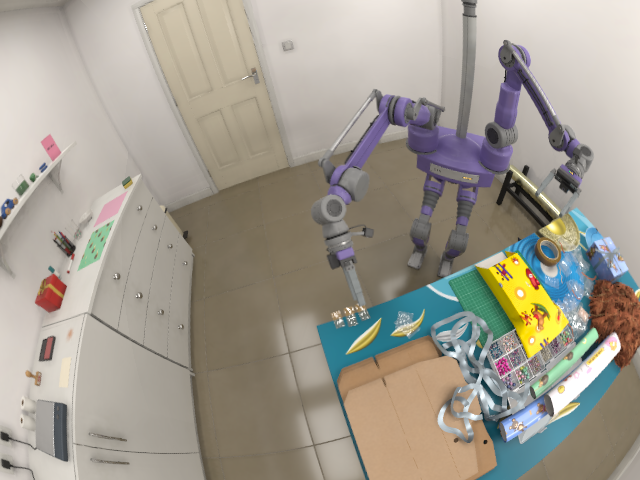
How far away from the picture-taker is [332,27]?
1583mm

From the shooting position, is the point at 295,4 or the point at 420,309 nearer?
the point at 420,309

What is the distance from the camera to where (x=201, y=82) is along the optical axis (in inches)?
65.14

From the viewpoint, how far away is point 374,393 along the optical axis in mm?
480

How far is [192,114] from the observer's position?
1.82m

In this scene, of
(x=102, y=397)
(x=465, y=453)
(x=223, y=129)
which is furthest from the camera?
(x=223, y=129)

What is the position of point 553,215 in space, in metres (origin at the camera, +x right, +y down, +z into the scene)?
(1.673, -0.176, 1.259)

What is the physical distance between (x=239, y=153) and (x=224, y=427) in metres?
2.22

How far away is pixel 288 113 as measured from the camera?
6.859 feet

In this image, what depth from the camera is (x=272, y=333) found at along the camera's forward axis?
1400mm

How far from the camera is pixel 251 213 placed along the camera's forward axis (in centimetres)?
213.5

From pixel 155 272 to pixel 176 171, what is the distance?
4.328 feet

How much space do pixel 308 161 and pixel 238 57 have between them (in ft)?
4.10

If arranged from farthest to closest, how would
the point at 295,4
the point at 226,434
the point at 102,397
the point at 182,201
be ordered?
1. the point at 182,201
2. the point at 295,4
3. the point at 226,434
4. the point at 102,397

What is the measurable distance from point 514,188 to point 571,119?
88.0cm

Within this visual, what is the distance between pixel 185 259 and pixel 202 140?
1.11 meters

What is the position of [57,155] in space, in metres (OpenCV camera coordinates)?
(-1.496, -0.481, 0.819)

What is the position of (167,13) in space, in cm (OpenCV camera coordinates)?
(-117.0, -173.8, 112.0)

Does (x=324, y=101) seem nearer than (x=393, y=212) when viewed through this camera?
No

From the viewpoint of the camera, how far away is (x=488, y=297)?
579 mm

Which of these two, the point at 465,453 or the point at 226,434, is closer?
the point at 465,453

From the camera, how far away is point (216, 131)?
2017 mm

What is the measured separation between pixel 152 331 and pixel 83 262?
505 millimetres
